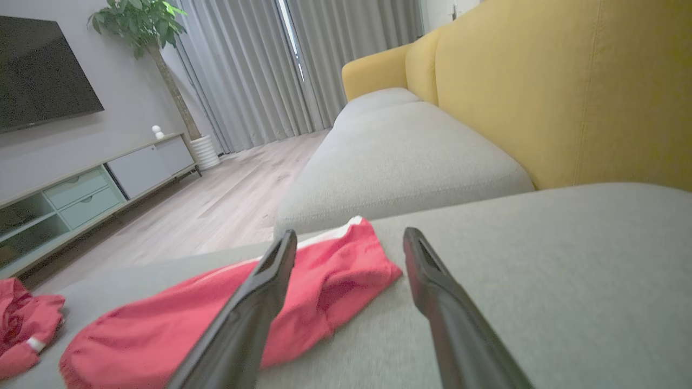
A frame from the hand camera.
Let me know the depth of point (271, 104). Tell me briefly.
3.45 metres.
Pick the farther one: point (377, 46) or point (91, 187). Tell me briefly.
Looks like point (377, 46).
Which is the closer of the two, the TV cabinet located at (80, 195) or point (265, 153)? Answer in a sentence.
Pretty sure it's the TV cabinet located at (80, 195).
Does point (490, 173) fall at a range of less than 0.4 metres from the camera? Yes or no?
no
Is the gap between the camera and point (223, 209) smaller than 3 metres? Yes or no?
yes
